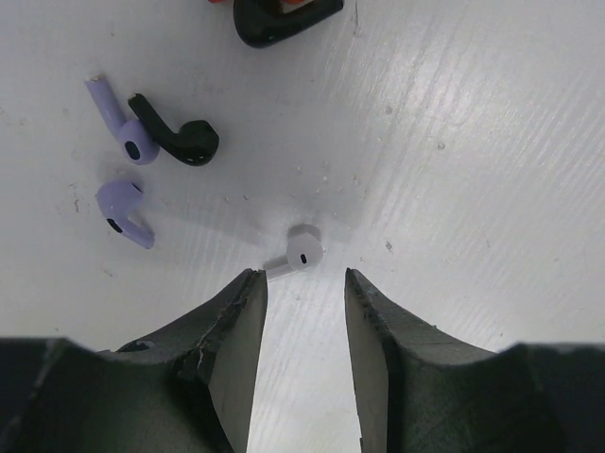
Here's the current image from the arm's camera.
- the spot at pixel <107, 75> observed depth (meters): 0.12
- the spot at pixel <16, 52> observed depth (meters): 0.12
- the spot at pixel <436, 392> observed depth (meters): 0.05
